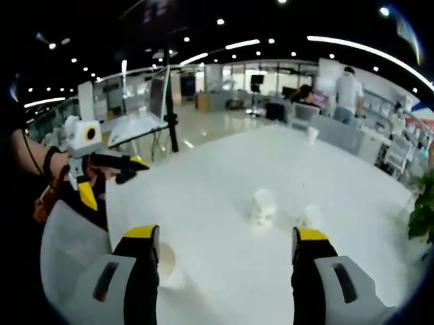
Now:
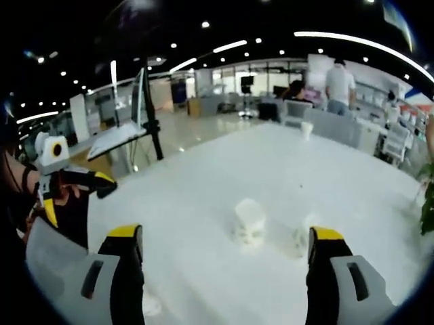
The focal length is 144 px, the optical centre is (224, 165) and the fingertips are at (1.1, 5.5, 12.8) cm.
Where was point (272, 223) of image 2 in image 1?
[279, 212]
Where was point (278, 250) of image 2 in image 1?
[284, 232]
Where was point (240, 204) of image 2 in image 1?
[257, 193]
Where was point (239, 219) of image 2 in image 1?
[256, 203]
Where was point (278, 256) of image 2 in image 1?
[283, 238]
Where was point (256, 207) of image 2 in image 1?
[268, 196]
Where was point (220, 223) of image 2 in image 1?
[236, 210]
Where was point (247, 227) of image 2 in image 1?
[262, 211]
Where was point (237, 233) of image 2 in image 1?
[253, 215]
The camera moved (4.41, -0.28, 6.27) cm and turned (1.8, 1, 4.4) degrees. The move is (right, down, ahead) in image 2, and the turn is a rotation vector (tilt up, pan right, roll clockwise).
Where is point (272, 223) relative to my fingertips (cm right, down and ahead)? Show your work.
Match in image 1: (279, 212)
Lens distortion: too large to triangulate
Estimated depth ≈ 28.2 cm
Right of the camera ≈ 10.5 cm
Down from the camera ≈ 12.8 cm
From the fingertips = (right, down, depth) - fingertips = (10.5, 12.8, 28.2) - (1.1, 5.5, 12.8) = (9.4, 7.3, 15.4) cm
Between the fingers? no
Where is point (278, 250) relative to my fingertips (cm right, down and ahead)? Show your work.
Match in image 1: (284, 232)
Lens distortion: too large to triangulate
Estimated depth ≈ 22.4 cm
Right of the camera ≈ 10.1 cm
Down from the camera ≈ 16.1 cm
From the fingertips = (right, down, depth) - fingertips = (10.1, 16.1, 22.4) - (1.1, 5.5, 12.8) = (9.0, 10.6, 9.6) cm
Between the fingers? no
